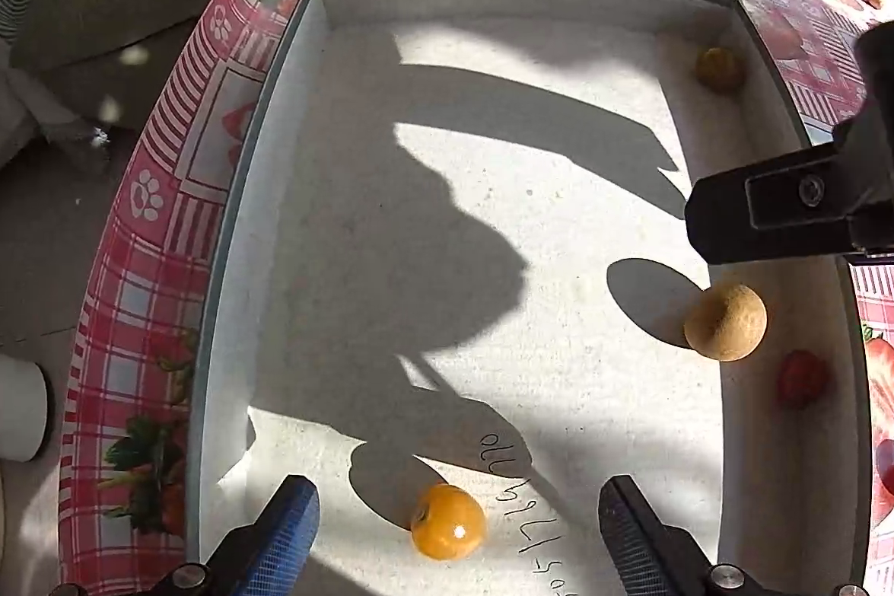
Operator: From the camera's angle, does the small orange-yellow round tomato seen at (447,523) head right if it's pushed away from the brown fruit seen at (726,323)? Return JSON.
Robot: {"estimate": "no"}
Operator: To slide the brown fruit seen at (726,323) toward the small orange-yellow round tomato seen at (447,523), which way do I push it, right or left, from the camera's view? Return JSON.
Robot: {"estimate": "left"}
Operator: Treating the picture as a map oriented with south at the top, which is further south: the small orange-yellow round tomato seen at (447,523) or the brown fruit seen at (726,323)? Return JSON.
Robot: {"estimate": "the brown fruit"}
